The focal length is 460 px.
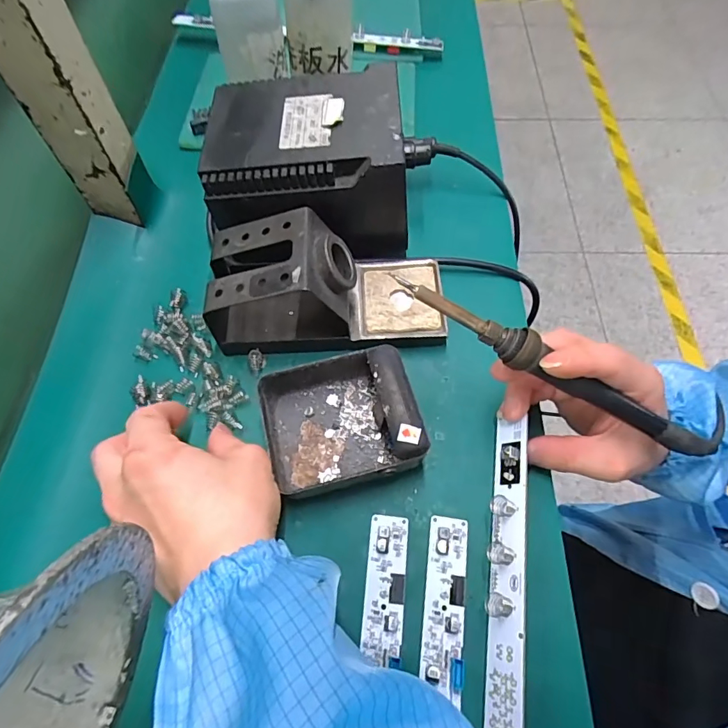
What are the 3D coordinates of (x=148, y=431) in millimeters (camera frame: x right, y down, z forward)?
(-107, 34, 229)

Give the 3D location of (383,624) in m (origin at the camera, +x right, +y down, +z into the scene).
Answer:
(0.010, 0.137, 0.242)

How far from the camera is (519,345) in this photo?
0.247 metres

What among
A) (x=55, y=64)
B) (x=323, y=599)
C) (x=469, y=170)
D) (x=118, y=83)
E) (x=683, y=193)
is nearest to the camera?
(x=323, y=599)

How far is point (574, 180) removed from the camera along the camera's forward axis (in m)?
1.430

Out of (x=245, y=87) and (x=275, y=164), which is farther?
(x=245, y=87)

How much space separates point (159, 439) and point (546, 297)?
1.204 m

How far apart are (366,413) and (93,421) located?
0.626 ft

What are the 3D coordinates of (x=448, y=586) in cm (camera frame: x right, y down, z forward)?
(4.6, 12.1, 25.1)

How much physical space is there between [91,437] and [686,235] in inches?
61.59

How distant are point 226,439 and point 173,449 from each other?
1.91 inches

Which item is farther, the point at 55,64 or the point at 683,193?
the point at 683,193

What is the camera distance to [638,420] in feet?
0.842

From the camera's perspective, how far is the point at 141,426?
23.5 cm

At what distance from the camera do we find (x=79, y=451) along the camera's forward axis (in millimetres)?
311

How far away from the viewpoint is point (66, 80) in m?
0.279

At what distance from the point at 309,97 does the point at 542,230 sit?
1203mm

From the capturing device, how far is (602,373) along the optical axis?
0.242m

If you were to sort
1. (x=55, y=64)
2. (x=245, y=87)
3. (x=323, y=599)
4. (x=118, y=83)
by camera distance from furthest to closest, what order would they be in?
(x=118, y=83) > (x=245, y=87) > (x=55, y=64) > (x=323, y=599)

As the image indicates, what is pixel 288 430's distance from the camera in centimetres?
30.3

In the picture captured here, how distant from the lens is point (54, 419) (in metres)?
0.317

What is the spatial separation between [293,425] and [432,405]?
0.094 metres

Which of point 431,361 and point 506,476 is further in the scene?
point 431,361
